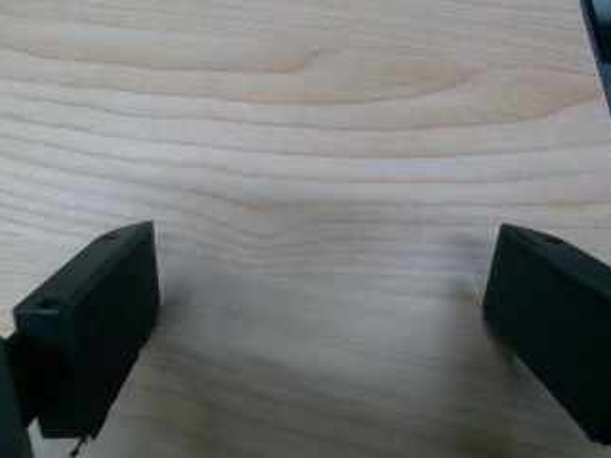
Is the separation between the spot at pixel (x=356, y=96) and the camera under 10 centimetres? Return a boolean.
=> false
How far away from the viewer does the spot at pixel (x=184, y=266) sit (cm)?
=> Close to 10.6 centimetres.
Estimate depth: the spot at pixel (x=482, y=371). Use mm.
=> Its depth is about 99 millimetres.
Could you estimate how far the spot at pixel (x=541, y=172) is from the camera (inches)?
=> I'd estimate 4.9 inches.
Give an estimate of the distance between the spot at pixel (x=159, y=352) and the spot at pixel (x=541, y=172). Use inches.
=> About 4.6 inches, straight-line.
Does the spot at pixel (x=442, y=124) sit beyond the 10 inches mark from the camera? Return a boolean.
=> false
